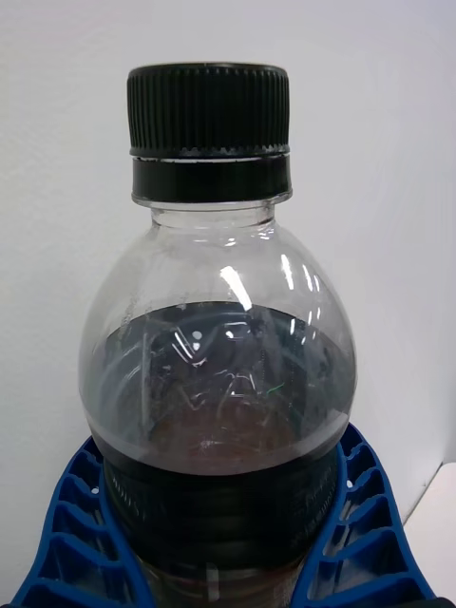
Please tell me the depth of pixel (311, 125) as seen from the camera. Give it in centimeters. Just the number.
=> 27.1
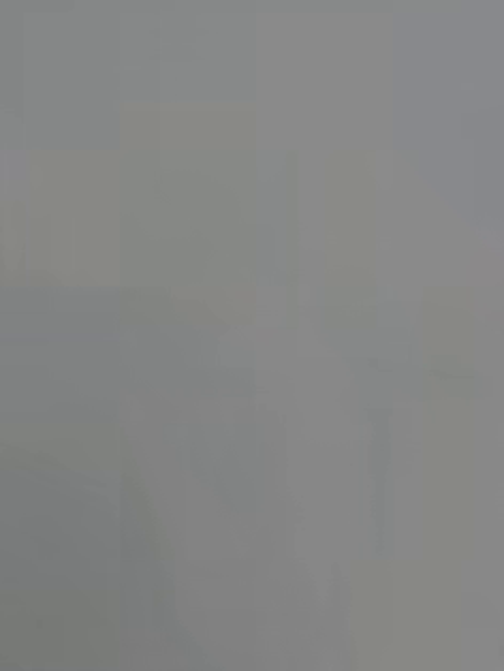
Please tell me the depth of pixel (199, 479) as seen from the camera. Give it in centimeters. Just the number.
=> 25.7
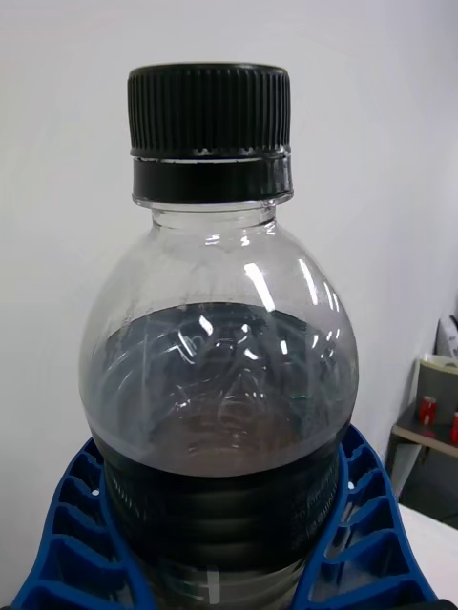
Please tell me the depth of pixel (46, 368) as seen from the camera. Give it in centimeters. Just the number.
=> 24.4
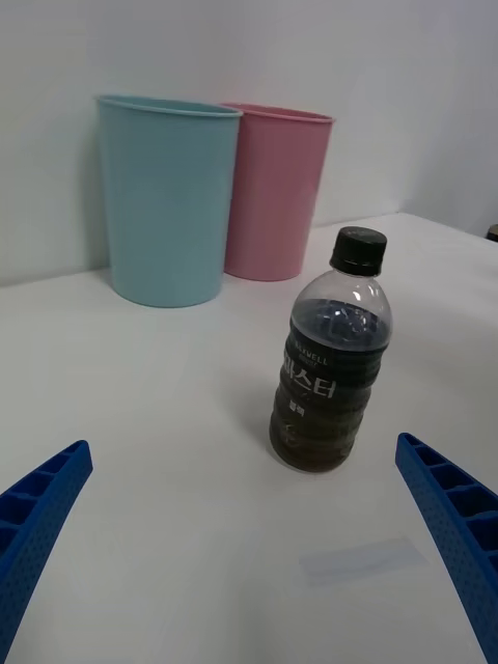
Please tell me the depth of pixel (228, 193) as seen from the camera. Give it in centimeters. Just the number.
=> 48.9
